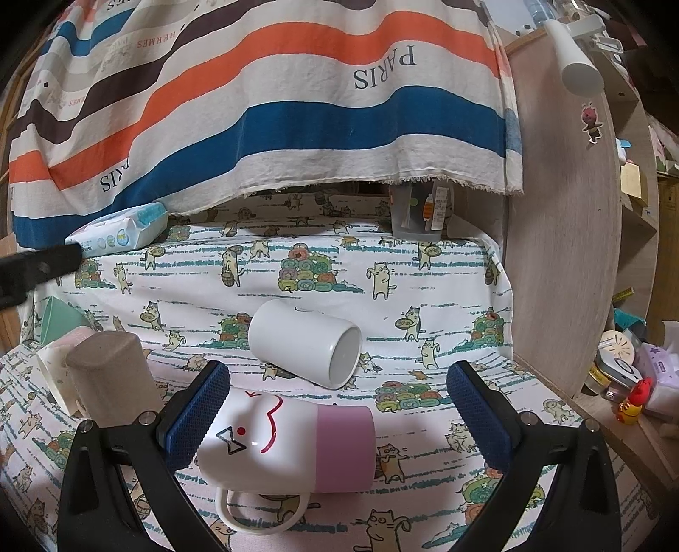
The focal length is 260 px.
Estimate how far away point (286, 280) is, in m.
0.333
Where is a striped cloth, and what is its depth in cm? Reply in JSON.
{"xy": [192, 106], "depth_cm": 28.1}
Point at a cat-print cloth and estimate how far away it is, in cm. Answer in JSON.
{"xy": [427, 307], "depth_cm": 36.7}
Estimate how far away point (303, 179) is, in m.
0.295
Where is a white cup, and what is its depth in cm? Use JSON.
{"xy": [279, 326], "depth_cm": 28.1}
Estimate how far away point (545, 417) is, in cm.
19.2
